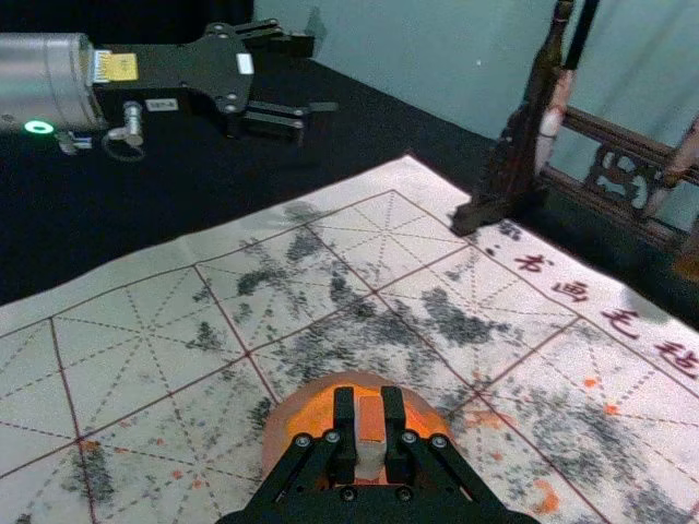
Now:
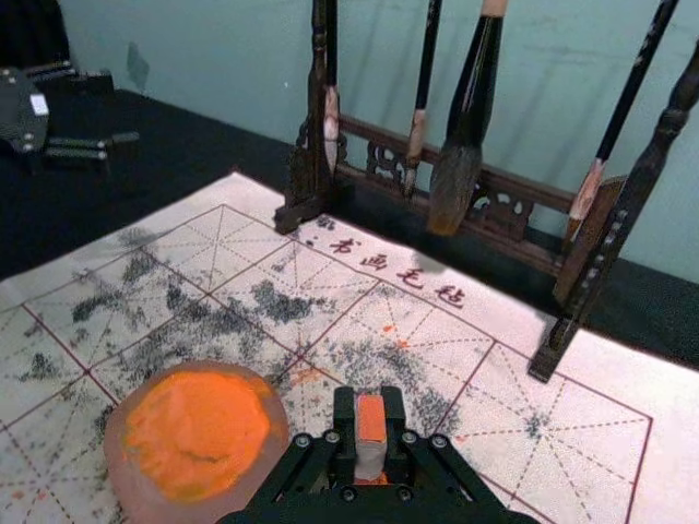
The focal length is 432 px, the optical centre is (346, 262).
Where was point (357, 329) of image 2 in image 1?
[550, 374]
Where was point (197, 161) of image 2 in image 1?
[367, 137]
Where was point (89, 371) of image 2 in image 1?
[249, 354]
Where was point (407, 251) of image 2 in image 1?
[616, 285]
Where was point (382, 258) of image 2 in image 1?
[581, 287]
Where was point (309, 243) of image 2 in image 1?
[489, 252]
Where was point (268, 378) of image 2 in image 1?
[438, 410]
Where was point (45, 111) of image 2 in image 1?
[249, 72]
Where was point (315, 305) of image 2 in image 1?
[496, 330]
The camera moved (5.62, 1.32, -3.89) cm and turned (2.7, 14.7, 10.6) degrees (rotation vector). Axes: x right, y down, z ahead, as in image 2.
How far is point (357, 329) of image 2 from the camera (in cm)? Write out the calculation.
Match in image 1: (550, 374)
Lens distortion: small
Corrected for the turn = (550, 374) rotated by (-2.7, -14.7, -10.6) degrees = (446, 358)
Disparity in x = 446 - 357 = 89 px
Pixels from centre = 446 - 346 = 100 px
Depth = (focal length × move right - pixels from centre × move ahead) / disparity = (432 × 5.62 - 100 × (-3.89)) / 89 = (2427.84 - (-389)) / 89 = 2816.84 / 89 = 31.6 cm
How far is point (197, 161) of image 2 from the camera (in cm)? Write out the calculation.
Match in image 1: (367, 137)
Lens distortion: small
Corrected for the turn = (367, 137) rotated by (-2.7, -14.7, -10.6) degrees = (234, 164)
Disparity in x = 234 - 197 = 37 px
Pixels from centre = 234 - 346 = -112 px
Depth = (focal length × move right - pixels from centre × move ahead) / disparity = (432 × 5.62 - (-112) × (-3.89)) / 37 = (2427.84 - 435.68) / 37 = 1992.16 / 37 = 53.8 cm
